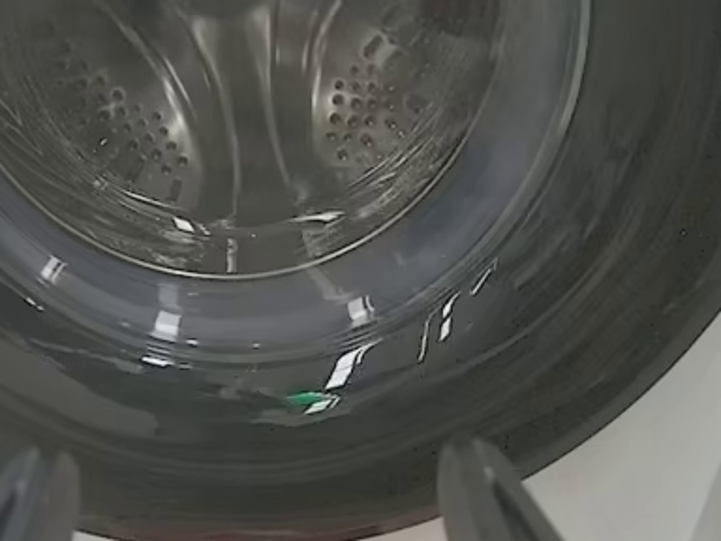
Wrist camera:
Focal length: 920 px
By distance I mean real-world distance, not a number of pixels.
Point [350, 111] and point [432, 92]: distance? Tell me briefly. Taking depth into account, point [350, 111] and point [432, 92] are 0.038m apart.
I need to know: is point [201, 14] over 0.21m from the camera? yes
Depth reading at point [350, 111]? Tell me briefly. Point [350, 111] sits 0.423m from the camera.
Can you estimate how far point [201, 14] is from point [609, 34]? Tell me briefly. A string stretched from point [609, 34] to point [201, 14] would measure 0.170m.
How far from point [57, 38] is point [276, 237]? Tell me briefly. The Euclidean distance from point [276, 237] to point [57, 38] measures 0.137m.
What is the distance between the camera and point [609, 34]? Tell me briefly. The z-distance from the camera to point [609, 34] is 0.371m.
